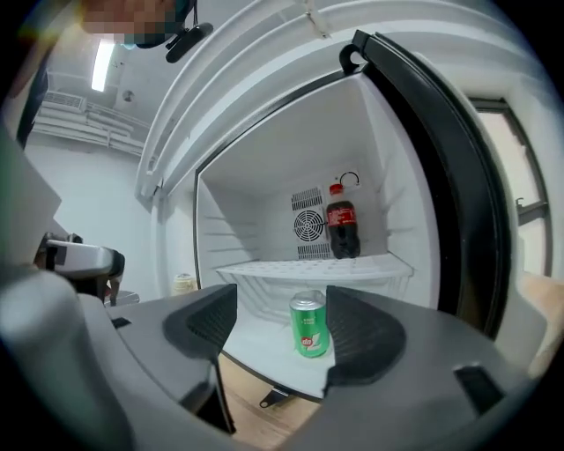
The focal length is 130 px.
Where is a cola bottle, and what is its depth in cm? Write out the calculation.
Location: (341, 215)
Opposite edges: (328, 223), (355, 219)
Span in pixels = √((355 - 328)² + (223 - 219)²) = 27 px
Real span ≈ 5.5 cm
Distance = focal length × real span / span in pixels = 130 × 5.5 / 27 = 26.5 cm
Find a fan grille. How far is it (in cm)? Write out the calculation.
Location: (308, 225)
Opposite edges: (306, 240), (310, 211)
Span in pixels = √((310 - 306)² + (240 - 211)²) = 29 px
Real span ≈ 7.8 cm
Distance = focal length × real span / span in pixels = 130 × 7.8 / 29 = 35.0 cm
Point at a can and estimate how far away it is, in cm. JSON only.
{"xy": [308, 310], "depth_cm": 18.0}
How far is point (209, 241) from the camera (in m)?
0.29
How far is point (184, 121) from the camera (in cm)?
75.1
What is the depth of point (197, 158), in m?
1.23
